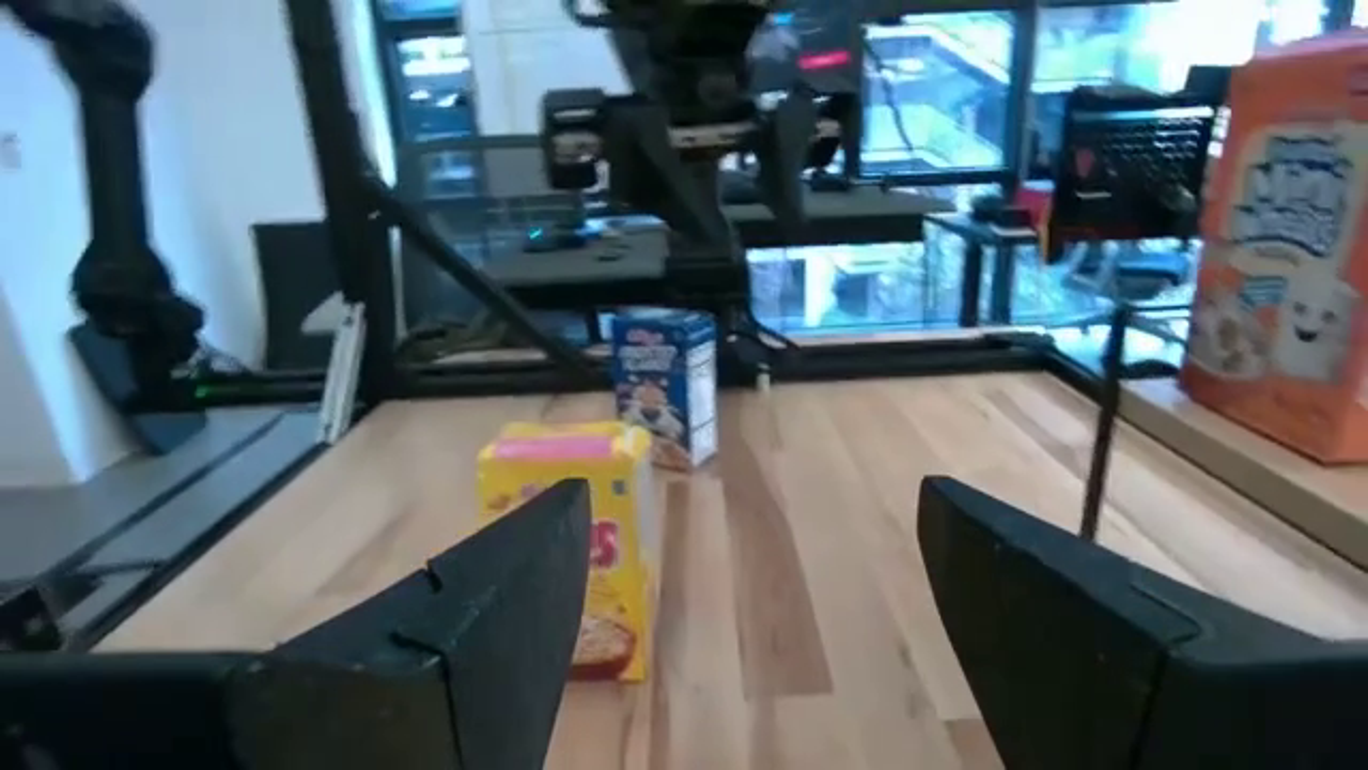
To end up at the blue box located at (665, 386), does the yellow box located at (620, 505) have to move farther from the camera or closer to it? farther
Take the blue box located at (665, 386) as the reference point: in the frame, is the yellow box located at (620, 505) up or down from it? down
Is the blue box located at (665, 386) slimmer than 20 cm? (yes/no) yes
